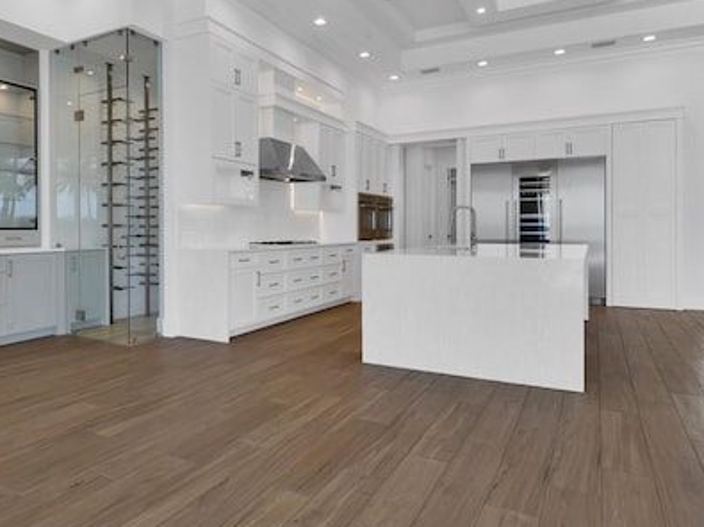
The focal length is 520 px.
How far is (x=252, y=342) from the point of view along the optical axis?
4793mm

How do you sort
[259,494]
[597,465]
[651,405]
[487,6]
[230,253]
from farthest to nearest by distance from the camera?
1. [487,6]
2. [230,253]
3. [651,405]
4. [597,465]
5. [259,494]

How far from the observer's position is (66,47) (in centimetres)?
474

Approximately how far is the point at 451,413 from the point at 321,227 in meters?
4.91

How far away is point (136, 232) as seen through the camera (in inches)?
192

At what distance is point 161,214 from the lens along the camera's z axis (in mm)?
4831

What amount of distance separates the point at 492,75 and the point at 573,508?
279 inches

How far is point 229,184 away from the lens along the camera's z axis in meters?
5.14

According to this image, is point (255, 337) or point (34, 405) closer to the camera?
point (34, 405)

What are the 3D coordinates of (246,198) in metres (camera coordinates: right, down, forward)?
(-1.12, -0.68, 5.32)

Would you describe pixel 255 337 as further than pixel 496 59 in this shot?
No

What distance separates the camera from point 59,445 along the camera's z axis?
2.41 m

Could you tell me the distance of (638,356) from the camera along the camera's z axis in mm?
4584

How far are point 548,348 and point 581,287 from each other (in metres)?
0.45

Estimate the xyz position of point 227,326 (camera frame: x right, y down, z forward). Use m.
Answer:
(-1.16, 0.57, 4.71)

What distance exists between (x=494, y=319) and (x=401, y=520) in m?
2.04

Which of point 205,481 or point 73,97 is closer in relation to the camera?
point 205,481

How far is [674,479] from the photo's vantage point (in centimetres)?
242

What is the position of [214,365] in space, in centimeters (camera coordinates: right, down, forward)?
(-107, 78, 394)

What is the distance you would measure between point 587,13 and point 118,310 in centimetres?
647

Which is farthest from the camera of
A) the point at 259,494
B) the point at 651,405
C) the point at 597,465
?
the point at 651,405

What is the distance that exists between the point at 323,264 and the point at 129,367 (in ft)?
10.2

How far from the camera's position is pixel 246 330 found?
5100 millimetres
